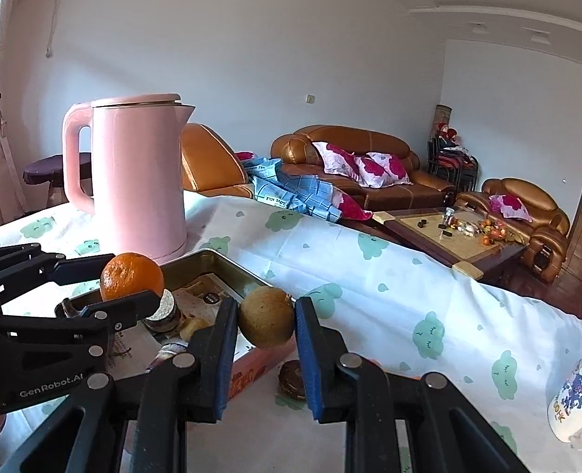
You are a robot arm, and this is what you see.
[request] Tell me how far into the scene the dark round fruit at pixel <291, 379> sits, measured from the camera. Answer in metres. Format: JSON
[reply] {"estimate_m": 0.21}
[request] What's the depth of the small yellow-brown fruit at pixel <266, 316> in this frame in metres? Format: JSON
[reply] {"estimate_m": 0.11}
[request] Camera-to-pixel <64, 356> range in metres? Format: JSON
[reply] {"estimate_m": 0.09}
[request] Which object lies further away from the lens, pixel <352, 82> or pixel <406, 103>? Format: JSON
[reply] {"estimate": "pixel <406, 103>"}
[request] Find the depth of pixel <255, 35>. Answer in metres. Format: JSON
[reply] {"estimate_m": 2.16}
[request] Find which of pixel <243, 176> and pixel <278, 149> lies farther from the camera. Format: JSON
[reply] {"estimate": "pixel <278, 149>"}
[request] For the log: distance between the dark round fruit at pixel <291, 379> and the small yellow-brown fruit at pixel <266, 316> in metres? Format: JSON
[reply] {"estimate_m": 0.14}
